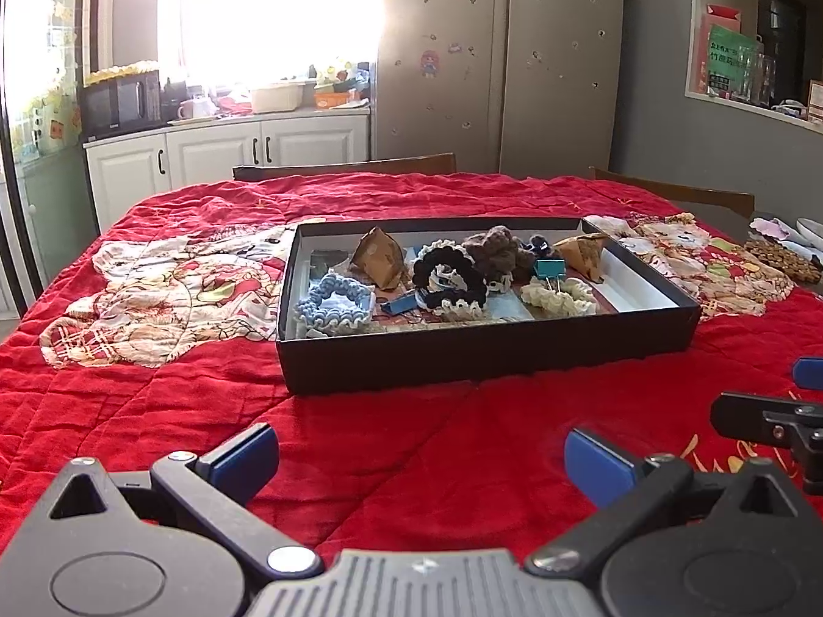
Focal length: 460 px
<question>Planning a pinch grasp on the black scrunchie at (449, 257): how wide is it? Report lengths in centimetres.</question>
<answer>5.7 cm.</answer>
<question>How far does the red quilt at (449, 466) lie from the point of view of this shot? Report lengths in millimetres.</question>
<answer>234 mm.</answer>
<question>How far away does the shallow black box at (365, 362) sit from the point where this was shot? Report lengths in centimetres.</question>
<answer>27.5 cm.</answer>
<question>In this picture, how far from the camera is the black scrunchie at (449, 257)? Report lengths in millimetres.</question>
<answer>372 mm.</answer>
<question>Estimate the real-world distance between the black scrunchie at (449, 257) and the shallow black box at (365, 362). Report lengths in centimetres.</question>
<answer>13.6 cm.</answer>
